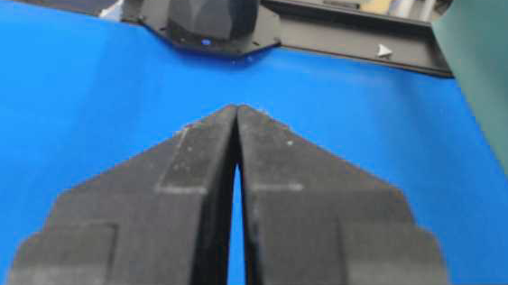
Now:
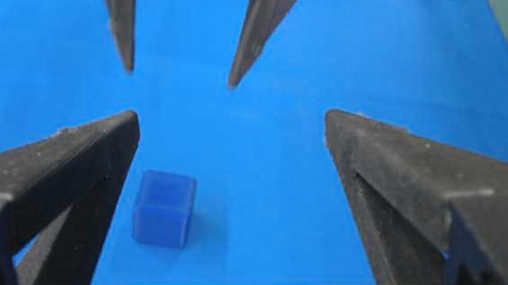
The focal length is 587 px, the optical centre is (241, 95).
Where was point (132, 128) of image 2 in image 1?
on the gripper
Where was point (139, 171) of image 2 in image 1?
hidden
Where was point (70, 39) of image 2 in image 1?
[62, 118]
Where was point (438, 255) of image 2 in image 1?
on the gripper
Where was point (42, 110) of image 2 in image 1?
[33, 185]
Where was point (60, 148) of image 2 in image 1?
on the gripper
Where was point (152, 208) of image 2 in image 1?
hidden
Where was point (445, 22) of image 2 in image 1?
[420, 106]
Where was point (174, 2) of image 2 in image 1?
[163, 84]
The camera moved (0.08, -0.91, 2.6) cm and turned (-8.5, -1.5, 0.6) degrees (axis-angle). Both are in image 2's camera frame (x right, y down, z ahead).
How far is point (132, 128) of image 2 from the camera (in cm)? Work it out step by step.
Match in image 1: it moves with the camera, so can't triangulate
Depth ≈ 15.2 cm
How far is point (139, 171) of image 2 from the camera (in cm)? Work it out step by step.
Match in image 1: hidden, so can't triangulate
Depth ≈ 47.6 cm
